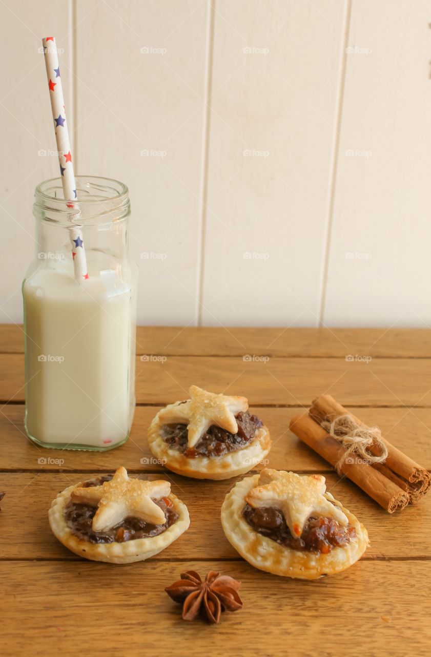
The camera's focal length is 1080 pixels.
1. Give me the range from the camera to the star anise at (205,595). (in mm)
463
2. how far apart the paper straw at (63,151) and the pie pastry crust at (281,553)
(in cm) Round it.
22
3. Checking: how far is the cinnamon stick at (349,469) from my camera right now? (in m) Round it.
0.56
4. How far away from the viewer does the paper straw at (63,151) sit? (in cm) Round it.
52
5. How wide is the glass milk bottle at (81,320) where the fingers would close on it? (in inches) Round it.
2
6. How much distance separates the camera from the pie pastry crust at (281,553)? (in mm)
486
